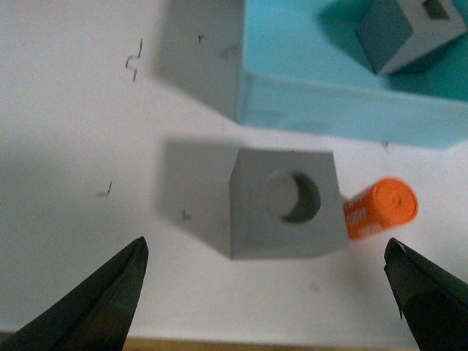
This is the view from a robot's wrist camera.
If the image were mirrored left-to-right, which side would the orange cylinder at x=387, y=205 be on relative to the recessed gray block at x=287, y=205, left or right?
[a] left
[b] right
a
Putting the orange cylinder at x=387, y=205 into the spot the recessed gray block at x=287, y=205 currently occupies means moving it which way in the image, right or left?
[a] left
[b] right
a
